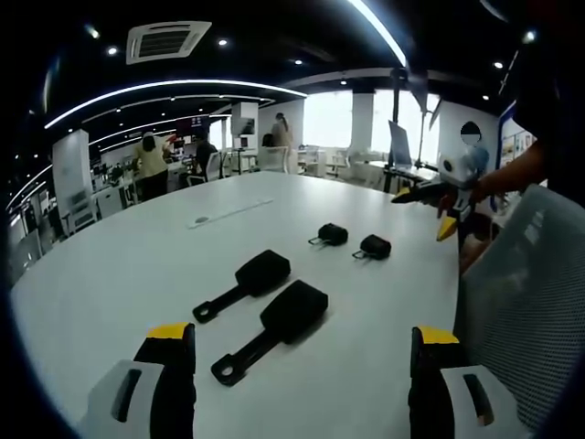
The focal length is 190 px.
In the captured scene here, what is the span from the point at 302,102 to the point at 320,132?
1103mm

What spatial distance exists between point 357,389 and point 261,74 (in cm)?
539.6

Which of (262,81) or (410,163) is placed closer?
(410,163)

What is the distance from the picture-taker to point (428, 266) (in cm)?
32.4

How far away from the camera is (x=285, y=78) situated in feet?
12.101

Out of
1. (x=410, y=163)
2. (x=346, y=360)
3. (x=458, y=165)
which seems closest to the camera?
(x=346, y=360)

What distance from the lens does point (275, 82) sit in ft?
12.770

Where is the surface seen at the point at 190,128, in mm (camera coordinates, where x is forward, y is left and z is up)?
(4628, 3418, 3227)

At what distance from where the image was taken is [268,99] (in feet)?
16.056

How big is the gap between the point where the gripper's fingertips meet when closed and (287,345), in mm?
107

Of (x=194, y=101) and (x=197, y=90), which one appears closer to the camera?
(x=197, y=90)

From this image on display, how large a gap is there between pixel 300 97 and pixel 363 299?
581.4cm

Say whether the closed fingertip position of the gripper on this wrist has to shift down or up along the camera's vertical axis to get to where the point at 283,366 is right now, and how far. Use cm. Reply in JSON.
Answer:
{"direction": "down", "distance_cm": 8.3}

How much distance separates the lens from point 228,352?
17.7cm

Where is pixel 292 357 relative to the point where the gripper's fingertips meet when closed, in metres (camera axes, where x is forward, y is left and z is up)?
(0.066, 0.014, -0.078)

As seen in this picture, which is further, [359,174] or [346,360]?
[359,174]

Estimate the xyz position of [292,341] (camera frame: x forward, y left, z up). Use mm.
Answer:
(198, 10, -125)

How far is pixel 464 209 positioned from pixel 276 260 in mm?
341

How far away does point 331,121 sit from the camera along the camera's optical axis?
4314 mm

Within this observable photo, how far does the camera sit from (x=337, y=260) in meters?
0.348

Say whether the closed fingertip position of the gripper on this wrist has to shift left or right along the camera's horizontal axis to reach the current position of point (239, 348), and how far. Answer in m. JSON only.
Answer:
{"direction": "left", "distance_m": 0.073}

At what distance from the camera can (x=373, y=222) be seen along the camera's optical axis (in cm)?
50.8

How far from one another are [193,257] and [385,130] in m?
4.475

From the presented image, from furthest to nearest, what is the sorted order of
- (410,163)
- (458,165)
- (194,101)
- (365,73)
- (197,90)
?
(194,101) > (197,90) > (365,73) > (410,163) > (458,165)

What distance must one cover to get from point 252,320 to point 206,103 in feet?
22.137

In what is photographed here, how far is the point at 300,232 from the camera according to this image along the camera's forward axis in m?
0.440

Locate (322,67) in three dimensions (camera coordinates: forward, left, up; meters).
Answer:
(3.083, -0.461, 3.647)
